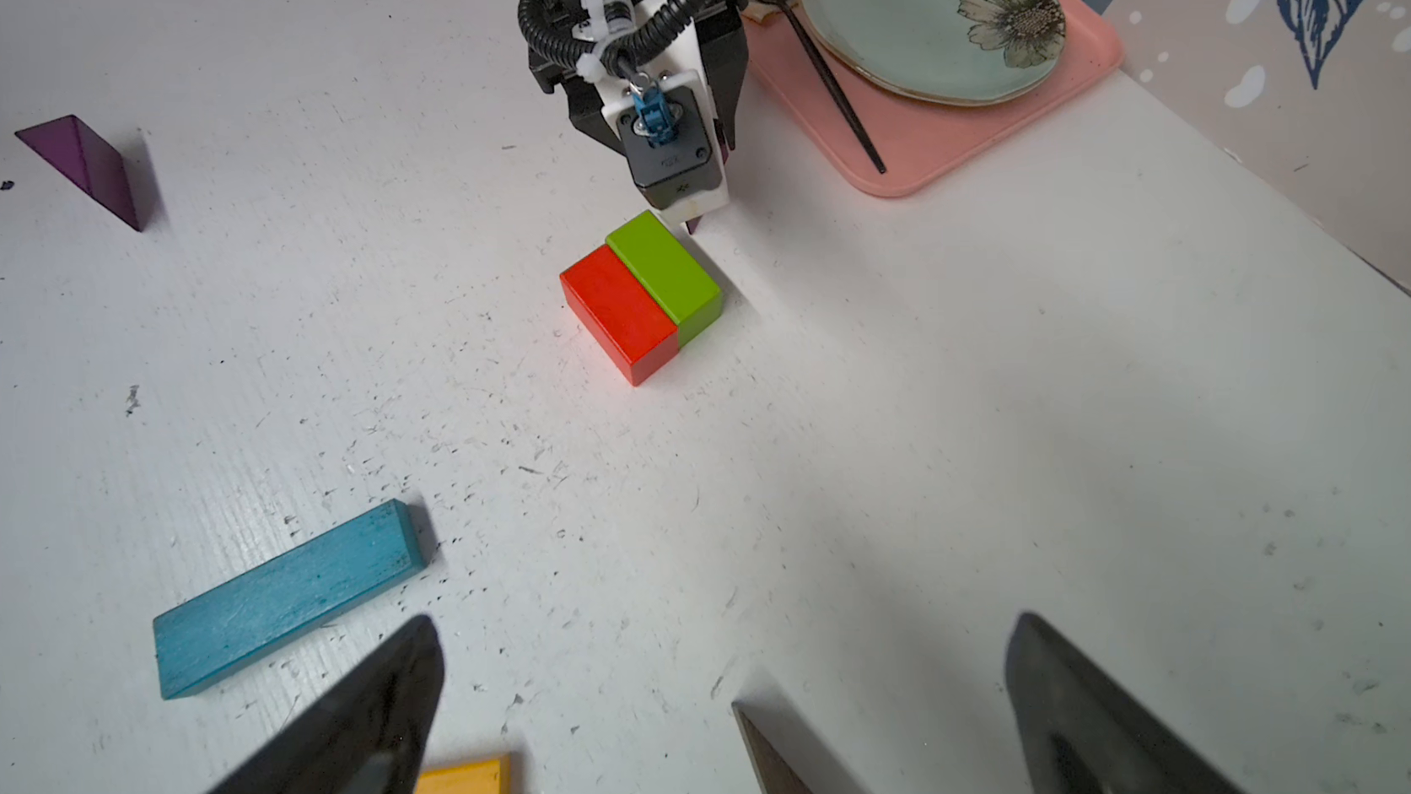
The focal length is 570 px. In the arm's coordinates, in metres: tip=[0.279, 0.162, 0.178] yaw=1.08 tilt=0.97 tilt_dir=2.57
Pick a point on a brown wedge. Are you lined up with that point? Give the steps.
Brown wedge: pixel (785, 775)
Spot straight below the gripper: (678, 650)
Error right in the picture ≈ 0.039 m
Error up in the picture ≈ -0.037 m
Picture right, in the arm's axes = (cos(yaw), sin(yaw)) = (cos(1.08), sin(1.08)) = (0.471, 0.882)
Picture up, in the arm's axes = (-sin(yaw), cos(yaw)) = (-0.882, 0.471)
Move = error right * picture right + error up * picture up = 0.039 * (0.471, 0.882) + (-0.037) * (-0.882, 0.471) = (0.051, 0.017) m
New position = tip + move = (0.279, 0.162) + (0.051, 0.017) = (0.330, 0.179) m
Length of the move = sqrt(0.051^2 + 0.017^2) = 0.054 m
Lined up (within 0.02 m)? 0.054 >= 0.02, so no
